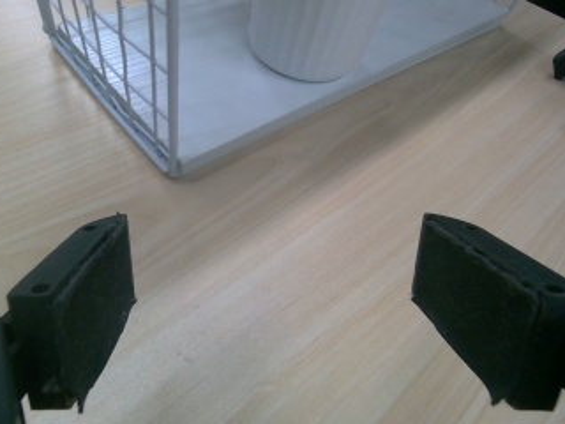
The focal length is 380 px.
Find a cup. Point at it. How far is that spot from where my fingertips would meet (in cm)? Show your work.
Where the fingertips would meet: pixel (267, 237), depth ≈ 11.4 cm
Cup: pixel (311, 41), depth ≈ 22.8 cm
Forward = object depth - fingertip depth = 22.8 - 11.4 = 11.4 cm
Right of the fingertips ≈ 3.6 cm
Down from the fingertips ≈ -11.0 cm
Distance = √(forward² + right² + down²) = √(11.4² + 3.6² + (-11.0)²) = 16.2 cm
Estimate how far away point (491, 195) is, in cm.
24.0
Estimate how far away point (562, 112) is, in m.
0.310
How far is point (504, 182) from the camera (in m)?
0.249
